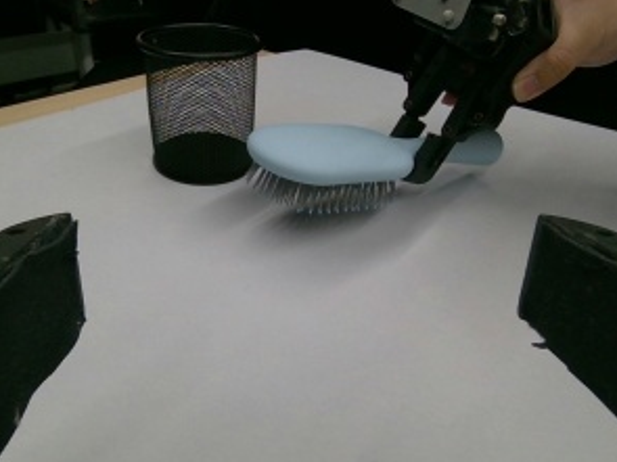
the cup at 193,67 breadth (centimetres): 7.5
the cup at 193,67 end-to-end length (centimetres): 12.7
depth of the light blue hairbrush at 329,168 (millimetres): 279
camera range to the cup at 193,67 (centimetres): 29.5
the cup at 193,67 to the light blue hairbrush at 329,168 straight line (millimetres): 111
